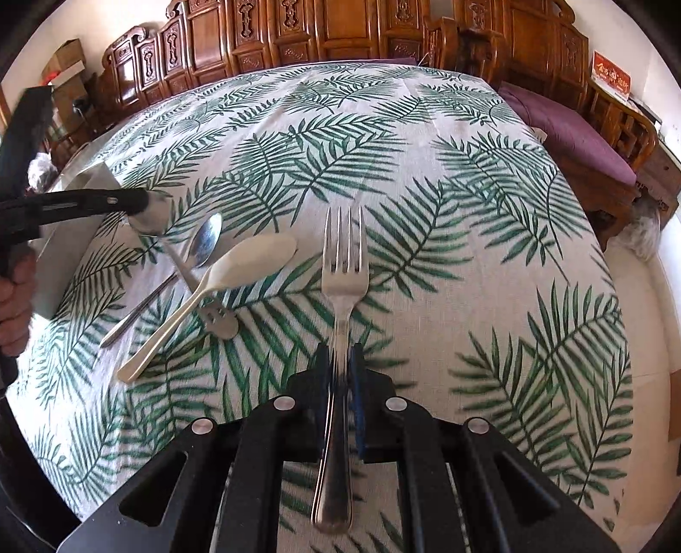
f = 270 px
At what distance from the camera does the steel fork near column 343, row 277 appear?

about 0.149 metres

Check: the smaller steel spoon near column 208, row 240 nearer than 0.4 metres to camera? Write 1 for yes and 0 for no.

1

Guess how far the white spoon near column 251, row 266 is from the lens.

about 0.148 metres

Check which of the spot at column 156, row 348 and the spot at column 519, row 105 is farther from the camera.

the spot at column 519, row 105

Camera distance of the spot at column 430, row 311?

about 0.138 metres

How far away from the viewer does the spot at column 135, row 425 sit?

about 0.108 metres

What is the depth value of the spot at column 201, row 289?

about 0.141 metres

